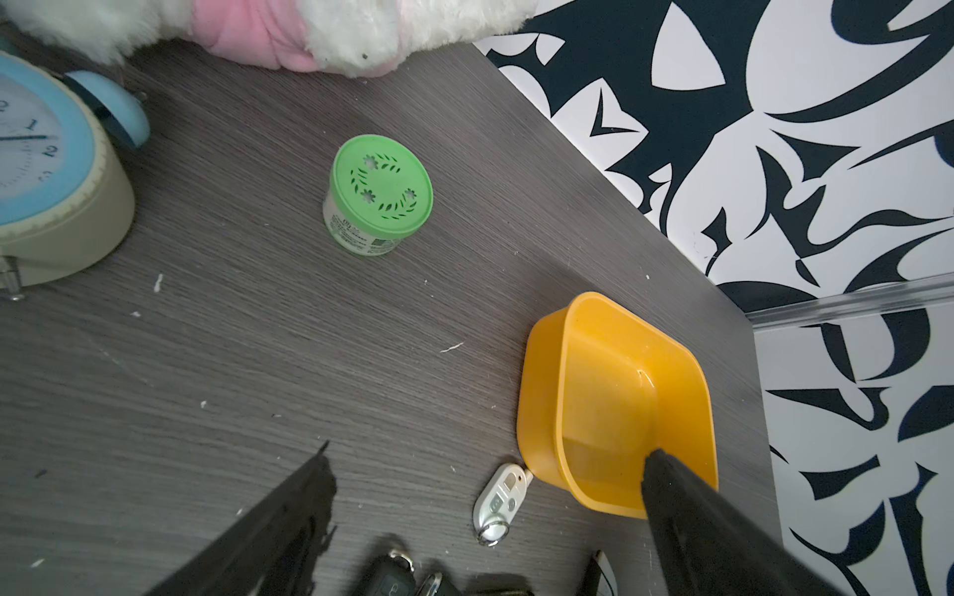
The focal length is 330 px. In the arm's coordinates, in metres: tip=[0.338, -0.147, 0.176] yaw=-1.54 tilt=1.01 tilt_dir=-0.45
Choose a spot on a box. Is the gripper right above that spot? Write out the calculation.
Box: pixel (537, 393)
Going straight down, the gripper lands at: (336, 451)
Offset right in the picture ≈ 0.144 m
Offset up in the picture ≈ 0.038 m
Picture right, in the arm's axes = (cos(yaw), sin(yaw)) = (cos(-1.54), sin(-1.54)) = (0.031, -1.000)
Picture up, in the arm's axes = (-sin(yaw), cos(yaw)) = (1.000, 0.031)
Move = offset right * picture right + offset up * picture up = 0.144 * (0.031, -1.000) + 0.038 * (1.000, 0.031) = (0.042, -0.143) m
New position = tip + move = (0.338, -0.147) + (0.042, -0.143) = (0.380, -0.290) m
Length of the move = sqrt(0.042^2 + (-0.143)^2) = 0.149 m
Lined up (within 0.02 m)? 0.149 >= 0.02, so no
